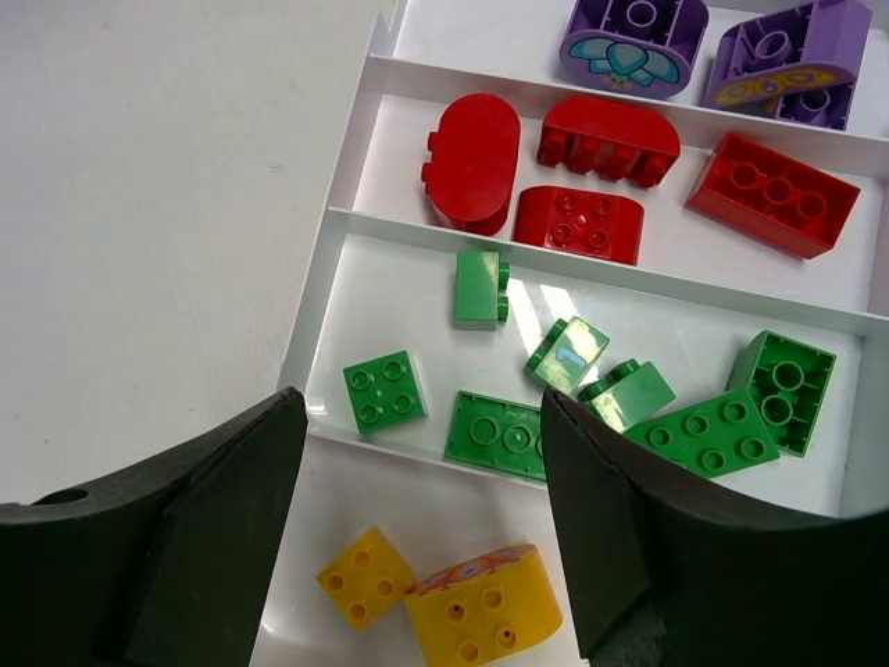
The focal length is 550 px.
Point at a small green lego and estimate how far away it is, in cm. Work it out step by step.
Pixel: (634, 389)
Opposite edges: (610, 372), (641, 419)
Size in pixels = √((641 − 610)² + (419 − 372)²) = 56 px
Actual size ≈ 2.5 cm
Depth = focal length × actual size ÷ size in pixels = 550 × 2.5 ÷ 56 = 24.6 cm
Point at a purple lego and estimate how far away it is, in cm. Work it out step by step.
Pixel: (634, 47)
Opposite edges: (560, 49), (698, 49)
Size in pixels = 698 − 560 = 138 px
Actual size ≈ 6.5 cm
Depth = focal length × actual size ÷ size in pixels = 550 × 6.5 ÷ 138 = 25.9 cm
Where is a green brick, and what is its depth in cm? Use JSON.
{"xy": [785, 374], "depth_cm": 24.3}
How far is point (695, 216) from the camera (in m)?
0.271
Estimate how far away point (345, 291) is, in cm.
28.0
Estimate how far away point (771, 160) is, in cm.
25.1
